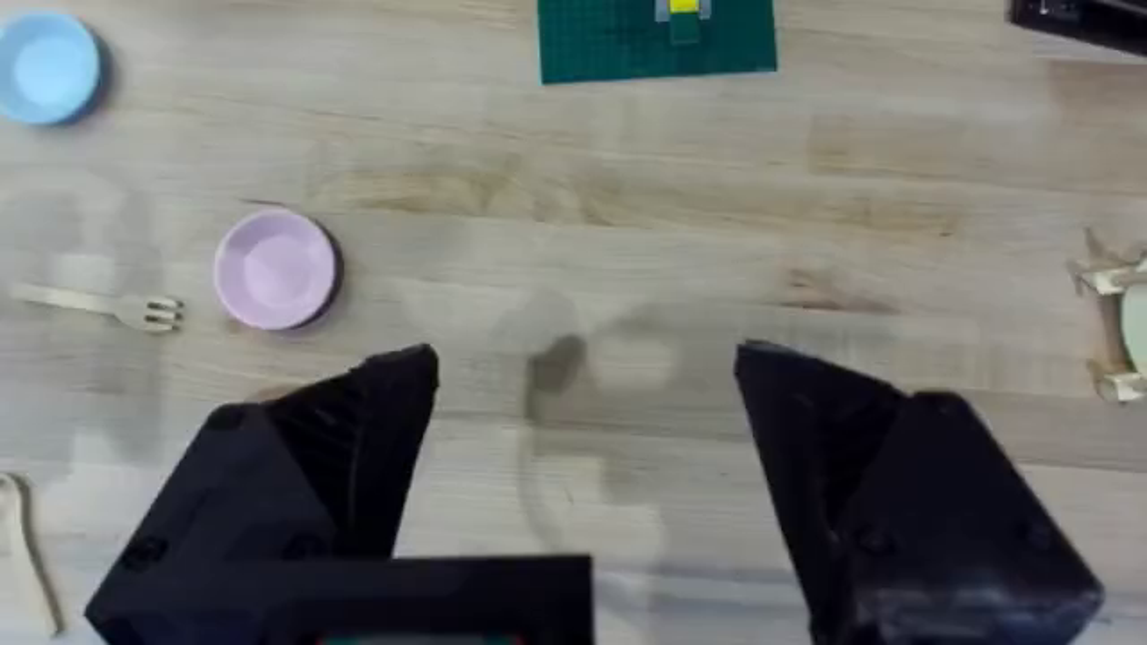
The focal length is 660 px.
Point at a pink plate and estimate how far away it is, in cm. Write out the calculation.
Pixel: (276, 258)
Endpoints: (215, 268), (336, 268)
Size in pixels = 336 - 215 = 121 px
Actual size: about 8.0 cm
Distance = focal length * actual size / size in pixels = 660 * 8.0 / 121 = 43.6 cm
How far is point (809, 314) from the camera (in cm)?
43.3
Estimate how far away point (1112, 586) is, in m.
0.417
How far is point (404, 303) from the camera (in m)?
0.437
